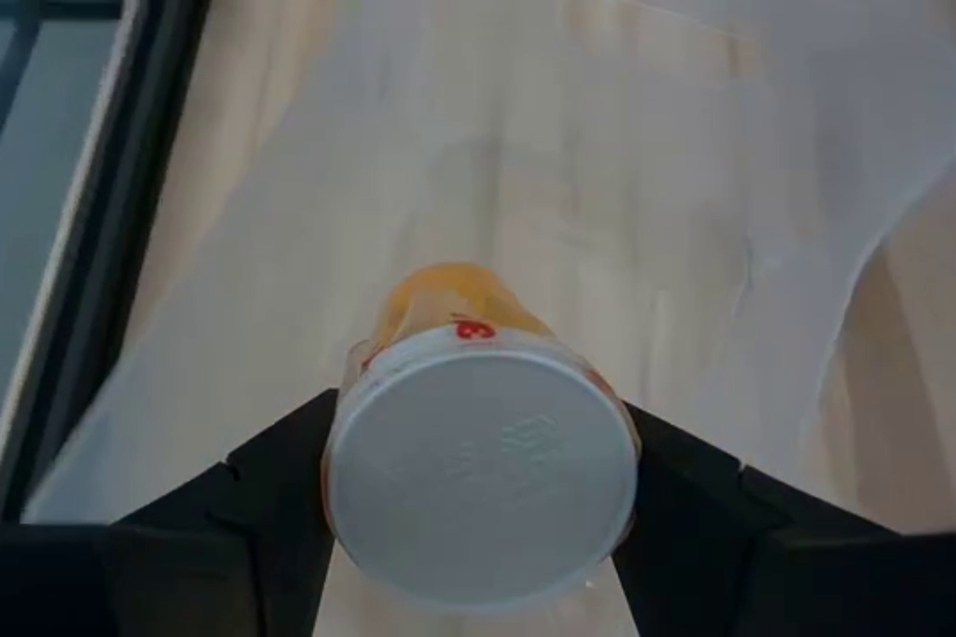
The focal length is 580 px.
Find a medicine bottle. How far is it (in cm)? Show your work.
Position in the image: (480, 462)
Endpoints: (361, 569), (570, 351)
Apparent size = sqrt((570 - 361)^2 + (569 - 351)^2) = 302 px
Physical size: about 4.2 cm
Depth = focal length * physical size / apparent size = 580 * 4.2 / 302 = 8.1 cm
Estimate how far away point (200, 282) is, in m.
0.183
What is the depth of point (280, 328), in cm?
17.7
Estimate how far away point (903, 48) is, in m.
0.198
